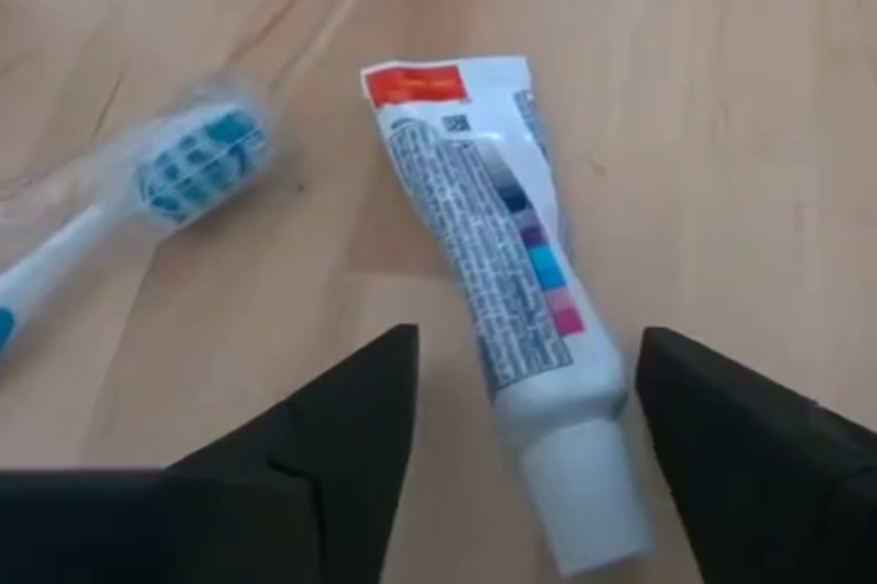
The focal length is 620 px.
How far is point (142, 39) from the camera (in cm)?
16.6
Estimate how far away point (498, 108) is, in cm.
12.8
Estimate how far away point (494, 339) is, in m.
0.09
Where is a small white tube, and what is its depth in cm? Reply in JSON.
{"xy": [462, 133], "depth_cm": 12.2}
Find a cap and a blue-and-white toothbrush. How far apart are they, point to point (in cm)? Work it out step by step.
Cap: at (577, 471), depth ≈ 8.8 cm
Blue-and-white toothbrush: at (203, 154), depth ≈ 13.1 cm
Offset in the image plane ≈ 8.8 cm
Depth offset = 13.1 − 8.8 = 4.3 cm
Distance = √(offset in the image plane² + depth offset²) = √(8.8² + 4.3²) = 9.8 cm
